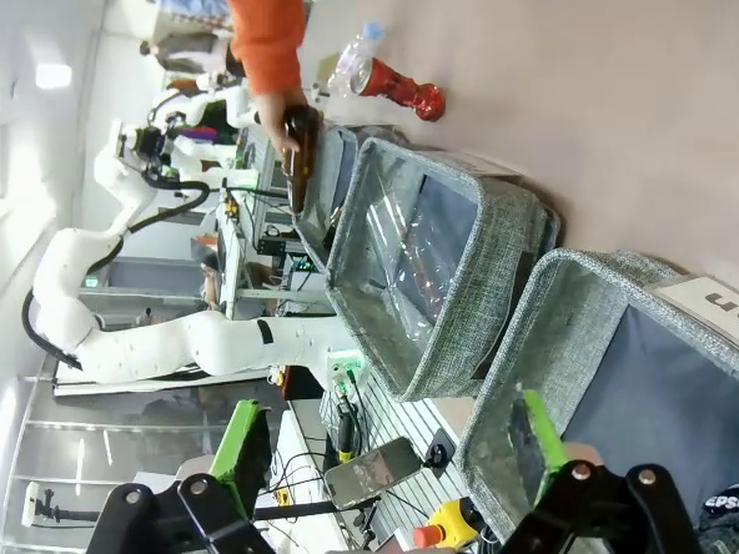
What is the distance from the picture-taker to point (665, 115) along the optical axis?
28.6 cm

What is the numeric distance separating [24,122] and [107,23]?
196.1 cm

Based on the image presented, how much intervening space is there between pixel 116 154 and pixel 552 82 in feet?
2.82

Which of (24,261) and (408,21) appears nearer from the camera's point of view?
(408,21)

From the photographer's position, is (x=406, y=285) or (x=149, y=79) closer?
(x=406, y=285)

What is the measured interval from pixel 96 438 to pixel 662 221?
12.401ft

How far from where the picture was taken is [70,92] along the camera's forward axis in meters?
3.67

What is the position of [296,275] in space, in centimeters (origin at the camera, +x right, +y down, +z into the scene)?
(-44.6, -1.2, 274.6)

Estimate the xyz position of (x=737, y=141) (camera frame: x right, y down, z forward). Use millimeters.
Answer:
(255, -96, 231)

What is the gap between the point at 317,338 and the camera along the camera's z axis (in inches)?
39.97

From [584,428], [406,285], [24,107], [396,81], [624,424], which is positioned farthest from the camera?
[24,107]

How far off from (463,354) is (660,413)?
0.589ft

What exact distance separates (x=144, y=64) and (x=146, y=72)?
0.362 ft

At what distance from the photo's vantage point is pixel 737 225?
23.5cm

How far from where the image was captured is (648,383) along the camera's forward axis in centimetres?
28.5

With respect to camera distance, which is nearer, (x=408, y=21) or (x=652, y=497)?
(x=652, y=497)

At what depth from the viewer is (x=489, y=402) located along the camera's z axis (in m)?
0.35

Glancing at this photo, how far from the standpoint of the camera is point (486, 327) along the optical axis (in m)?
0.39

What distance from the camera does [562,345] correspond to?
353 millimetres

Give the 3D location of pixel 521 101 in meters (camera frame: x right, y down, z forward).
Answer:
(0.160, -0.187, 0.439)

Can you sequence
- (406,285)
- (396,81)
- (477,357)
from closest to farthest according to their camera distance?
1. (477,357)
2. (396,81)
3. (406,285)

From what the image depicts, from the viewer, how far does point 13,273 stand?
2947 millimetres

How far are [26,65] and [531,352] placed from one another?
13.374 ft
